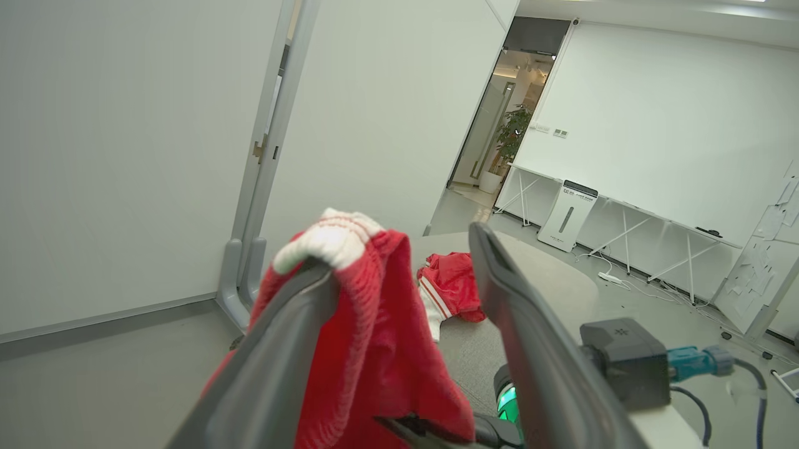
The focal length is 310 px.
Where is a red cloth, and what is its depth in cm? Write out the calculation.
Location: (447, 272)
Edge pixels: (441, 255), (456, 315)
Span in pixels = sqrt((456 - 441)^2 + (315 - 255)^2) = 62 px
True span ≈ 11.1 cm
Depth = focal length * true span / span in pixels = 310 * 11.1 / 62 = 55.5 cm
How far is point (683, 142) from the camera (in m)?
2.939
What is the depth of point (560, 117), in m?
3.703
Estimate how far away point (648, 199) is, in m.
3.106
